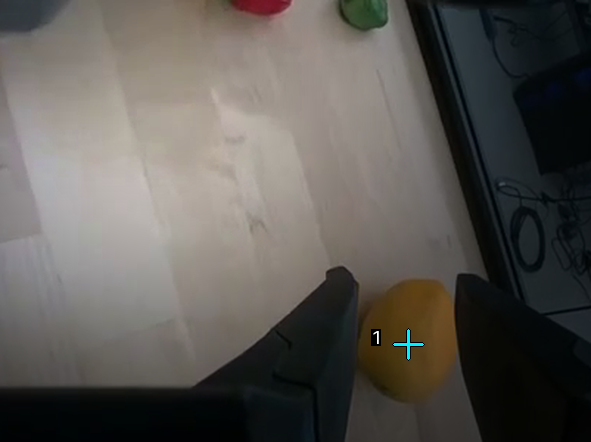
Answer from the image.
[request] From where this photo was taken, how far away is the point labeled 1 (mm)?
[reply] 263
